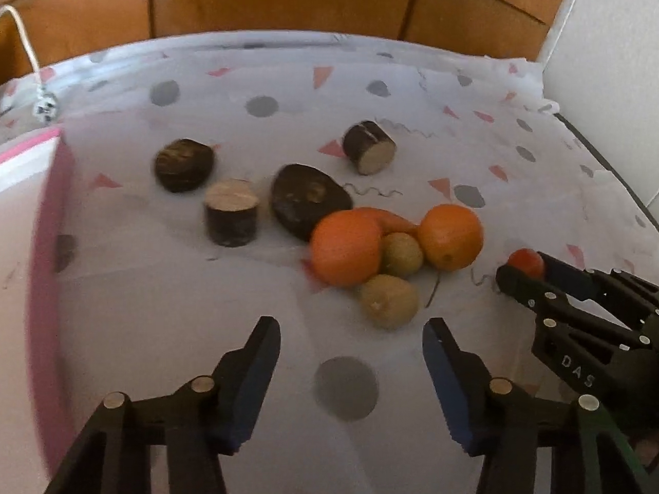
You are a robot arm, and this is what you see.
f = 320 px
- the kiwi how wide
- 2.9 cm
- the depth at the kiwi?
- 14.7 cm
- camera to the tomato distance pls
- 18.2 cm
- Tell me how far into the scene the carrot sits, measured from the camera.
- 18.8 cm
